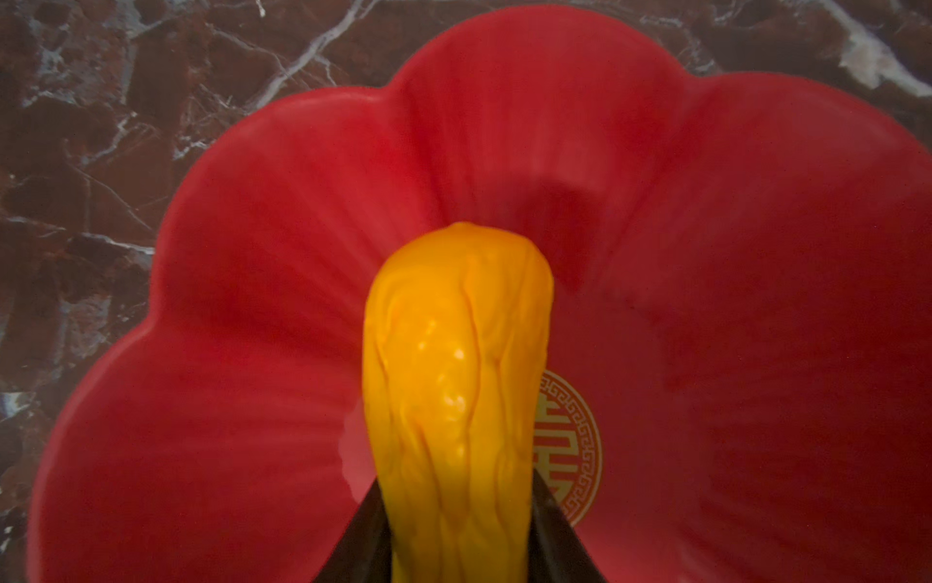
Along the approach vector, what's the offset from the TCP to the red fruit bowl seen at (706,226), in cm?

4.4 cm

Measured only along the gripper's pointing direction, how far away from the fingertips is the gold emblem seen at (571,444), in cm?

2.4 cm

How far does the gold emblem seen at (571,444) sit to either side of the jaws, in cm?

4.5 cm right

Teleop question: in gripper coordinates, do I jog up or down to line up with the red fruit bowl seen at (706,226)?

up

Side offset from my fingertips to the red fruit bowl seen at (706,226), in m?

0.085 m right

